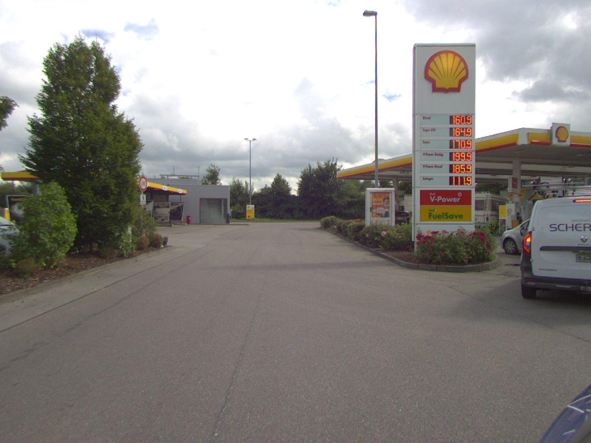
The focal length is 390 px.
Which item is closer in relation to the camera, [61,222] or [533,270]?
[533,270]

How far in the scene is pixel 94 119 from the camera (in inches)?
370

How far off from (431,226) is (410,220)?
316 cm

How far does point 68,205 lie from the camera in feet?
27.1

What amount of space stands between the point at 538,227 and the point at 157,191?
34.7 meters

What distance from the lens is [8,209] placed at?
7.43 metres

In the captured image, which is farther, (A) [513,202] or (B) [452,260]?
(A) [513,202]

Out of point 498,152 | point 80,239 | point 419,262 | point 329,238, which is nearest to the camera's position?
point 80,239

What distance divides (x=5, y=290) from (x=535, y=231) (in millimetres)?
8962

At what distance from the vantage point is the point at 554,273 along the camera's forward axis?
267 inches

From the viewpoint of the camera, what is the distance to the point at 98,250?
1110 cm

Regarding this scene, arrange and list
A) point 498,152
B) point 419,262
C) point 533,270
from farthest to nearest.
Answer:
point 498,152 > point 419,262 > point 533,270

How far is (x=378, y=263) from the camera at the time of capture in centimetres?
1218

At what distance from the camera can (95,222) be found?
10204mm

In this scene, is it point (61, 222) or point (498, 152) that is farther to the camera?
point (498, 152)

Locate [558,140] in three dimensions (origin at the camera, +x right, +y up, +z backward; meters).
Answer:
(13.87, 4.14, -21.51)

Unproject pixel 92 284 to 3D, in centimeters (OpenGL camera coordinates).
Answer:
(-405, -121, -747)

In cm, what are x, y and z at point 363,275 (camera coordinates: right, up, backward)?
(162, -126, -951)

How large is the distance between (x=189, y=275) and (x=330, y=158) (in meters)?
57.4

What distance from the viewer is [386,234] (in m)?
15.5

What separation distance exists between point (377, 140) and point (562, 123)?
9.63 m

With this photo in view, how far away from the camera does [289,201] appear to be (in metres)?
63.8

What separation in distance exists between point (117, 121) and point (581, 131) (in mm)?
23902
